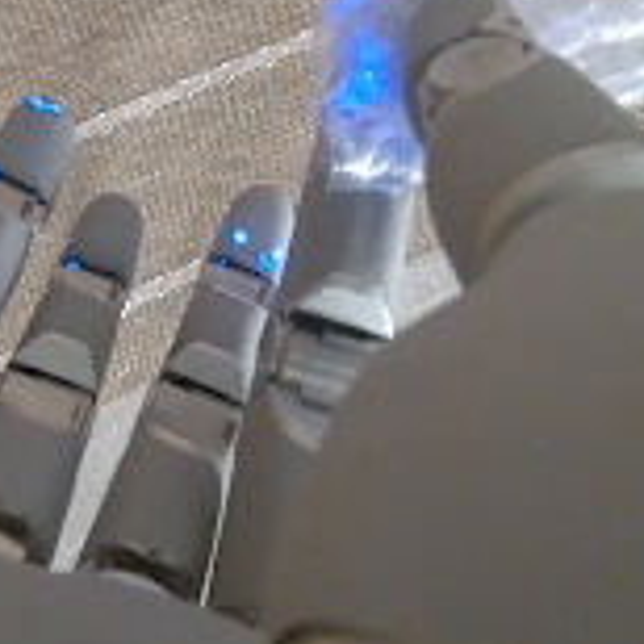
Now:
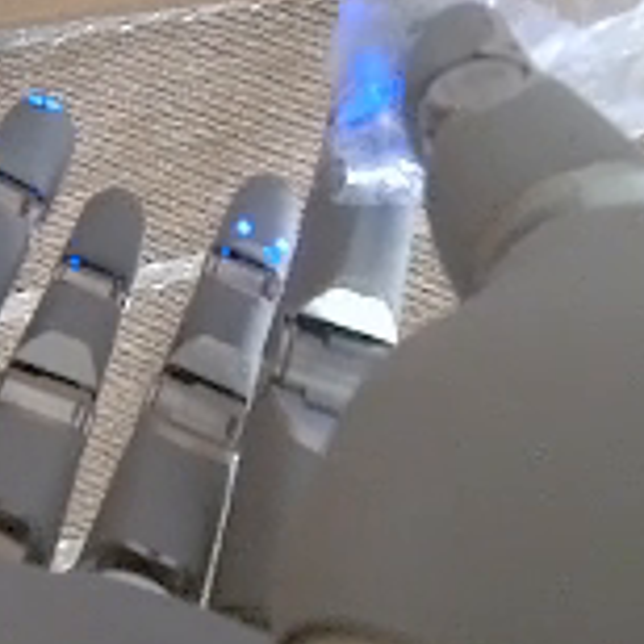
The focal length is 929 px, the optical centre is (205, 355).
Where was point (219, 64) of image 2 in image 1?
out of view
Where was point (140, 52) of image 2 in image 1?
out of view
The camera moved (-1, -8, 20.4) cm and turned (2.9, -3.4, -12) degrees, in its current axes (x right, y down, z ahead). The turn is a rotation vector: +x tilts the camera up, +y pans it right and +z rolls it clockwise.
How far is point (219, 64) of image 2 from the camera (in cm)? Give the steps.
Match in image 1: out of view, so can't triangulate
Estimated depth ≈ 42.1 cm
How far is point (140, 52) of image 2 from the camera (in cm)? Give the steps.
Match in image 1: out of view, so can't triangulate
Estimated depth ≈ 41.5 cm
